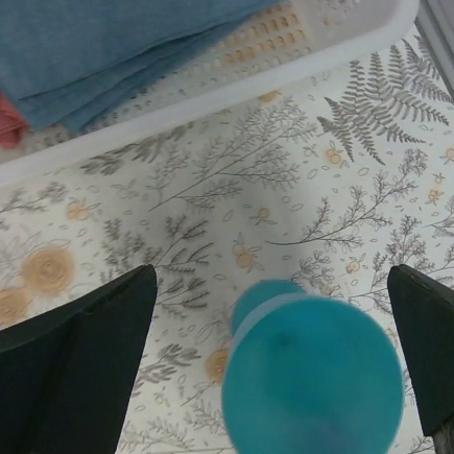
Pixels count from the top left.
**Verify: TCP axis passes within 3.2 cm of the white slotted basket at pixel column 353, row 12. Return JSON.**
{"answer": false}

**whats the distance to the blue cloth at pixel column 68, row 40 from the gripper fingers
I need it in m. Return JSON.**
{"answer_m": 0.256}

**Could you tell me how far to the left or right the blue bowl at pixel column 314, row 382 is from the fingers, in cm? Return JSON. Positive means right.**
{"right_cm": 2.0}

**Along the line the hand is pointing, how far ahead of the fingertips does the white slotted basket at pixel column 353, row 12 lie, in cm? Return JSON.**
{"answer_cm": 23.4}

